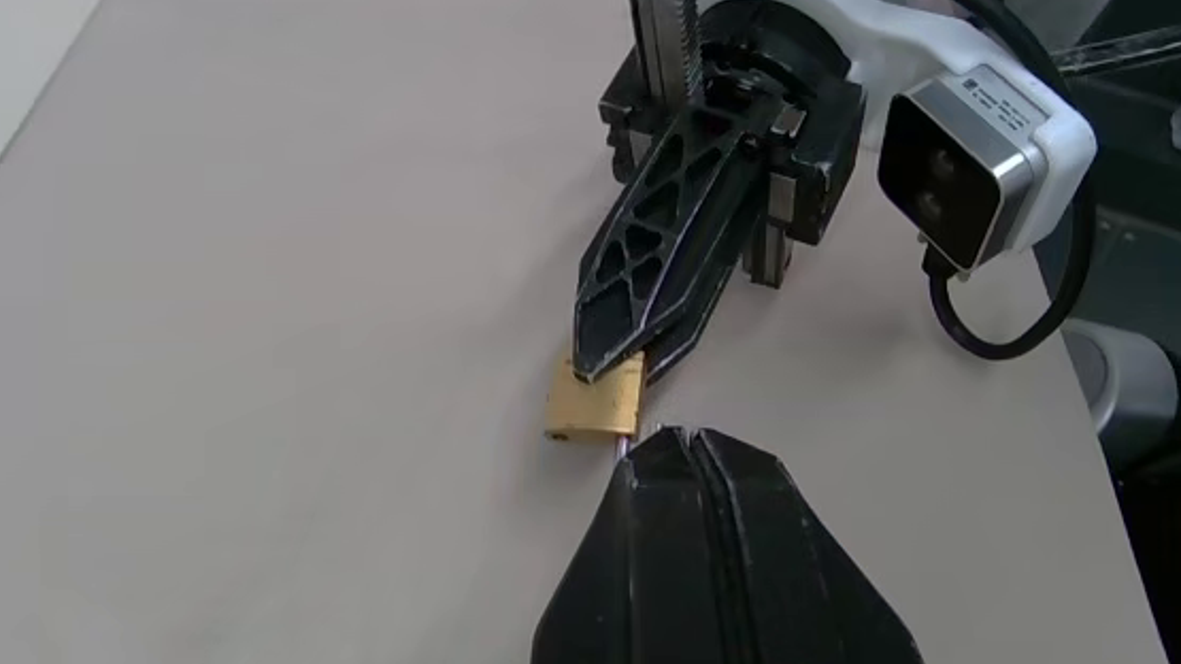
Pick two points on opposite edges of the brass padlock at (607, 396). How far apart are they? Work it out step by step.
True size ≈ 2.3 cm
Edges: (548, 395), (641, 397)
Size in pixels = √((641 - 548)² + (397 - 395)²) = 93 px
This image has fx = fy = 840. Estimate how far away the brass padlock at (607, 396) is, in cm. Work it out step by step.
Depth = focal length · true size / size in pixels = 840 · 2.3 / 93 = 20.8 cm
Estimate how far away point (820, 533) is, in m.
0.073
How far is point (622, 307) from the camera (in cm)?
20.0
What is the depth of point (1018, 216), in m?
0.190
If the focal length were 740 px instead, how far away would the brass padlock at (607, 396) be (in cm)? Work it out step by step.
Depth = focal length · true size / size in pixels = 740 · 2.3 / 93 = 18.3 cm
